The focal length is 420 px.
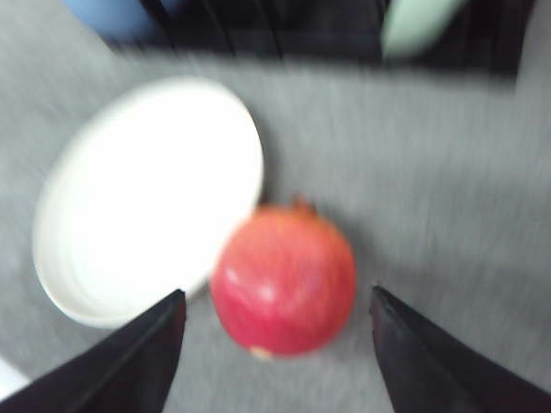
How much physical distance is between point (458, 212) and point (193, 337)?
7.17 inches

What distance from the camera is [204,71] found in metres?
0.389

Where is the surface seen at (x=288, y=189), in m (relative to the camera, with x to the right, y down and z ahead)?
(0.009, -0.012, 0.297)

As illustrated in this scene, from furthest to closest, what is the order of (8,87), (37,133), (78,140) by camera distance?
(8,87)
(37,133)
(78,140)

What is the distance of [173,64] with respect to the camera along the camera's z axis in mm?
411

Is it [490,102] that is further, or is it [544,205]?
[490,102]

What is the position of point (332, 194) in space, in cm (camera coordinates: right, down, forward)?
(3.8, -0.8, 28.2)

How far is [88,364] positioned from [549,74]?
289 millimetres

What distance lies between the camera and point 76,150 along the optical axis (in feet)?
1.255

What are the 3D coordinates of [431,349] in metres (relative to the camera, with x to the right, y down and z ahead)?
(0.032, 0.029, 0.088)

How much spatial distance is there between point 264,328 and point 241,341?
1.9 cm

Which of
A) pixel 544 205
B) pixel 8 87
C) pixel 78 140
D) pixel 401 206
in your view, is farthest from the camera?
pixel 8 87

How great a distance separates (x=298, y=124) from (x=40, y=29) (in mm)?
426

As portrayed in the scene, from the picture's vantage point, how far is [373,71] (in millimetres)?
311

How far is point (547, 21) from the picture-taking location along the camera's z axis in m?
0.273

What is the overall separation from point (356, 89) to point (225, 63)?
133 millimetres

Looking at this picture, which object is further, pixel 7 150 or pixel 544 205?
pixel 7 150

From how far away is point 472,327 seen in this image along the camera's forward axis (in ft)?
0.718

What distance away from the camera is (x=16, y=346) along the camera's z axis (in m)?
0.341

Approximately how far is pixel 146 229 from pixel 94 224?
2.35 inches

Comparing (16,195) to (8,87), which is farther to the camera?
(8,87)

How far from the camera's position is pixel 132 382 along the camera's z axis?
0.088m

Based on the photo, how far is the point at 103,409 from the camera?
77 millimetres
